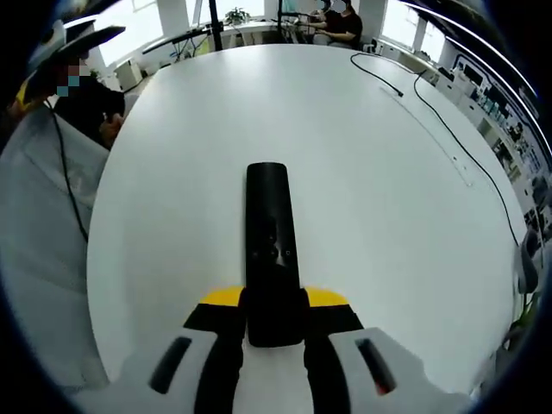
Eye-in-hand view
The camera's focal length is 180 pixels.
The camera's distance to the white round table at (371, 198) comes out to 16.1 centimetres.
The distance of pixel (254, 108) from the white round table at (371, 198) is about 19.7 centimetres.
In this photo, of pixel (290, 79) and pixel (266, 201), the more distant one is pixel (290, 79).
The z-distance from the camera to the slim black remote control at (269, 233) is 13.3 centimetres.
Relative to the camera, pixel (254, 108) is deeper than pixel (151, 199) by 7.2 centimetres.
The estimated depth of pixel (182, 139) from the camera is 20.6 centimetres.
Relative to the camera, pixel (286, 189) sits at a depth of 15.7 centimetres.
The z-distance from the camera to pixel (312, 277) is 12.9 centimetres.
